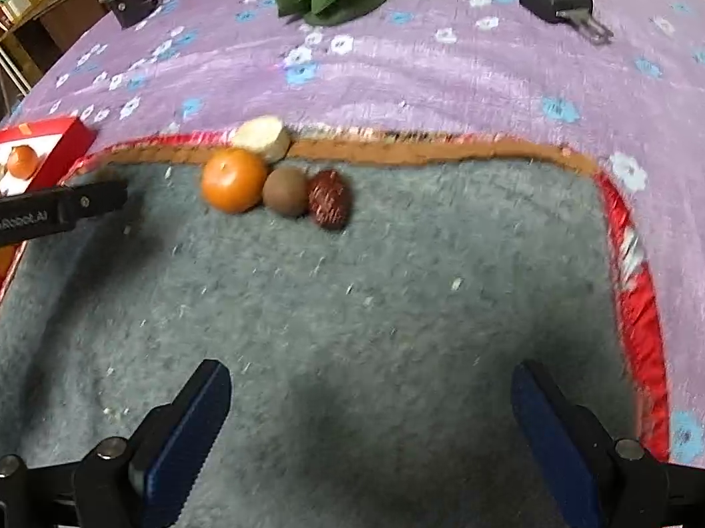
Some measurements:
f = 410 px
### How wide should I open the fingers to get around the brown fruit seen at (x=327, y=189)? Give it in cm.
2.0 cm.

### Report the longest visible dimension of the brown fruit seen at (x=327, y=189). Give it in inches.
1.1 in.

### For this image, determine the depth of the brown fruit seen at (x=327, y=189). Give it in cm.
18.4 cm.

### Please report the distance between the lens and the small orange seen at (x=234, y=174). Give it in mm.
188 mm.

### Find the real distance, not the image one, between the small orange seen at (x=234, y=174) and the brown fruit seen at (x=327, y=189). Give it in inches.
1.8 in.

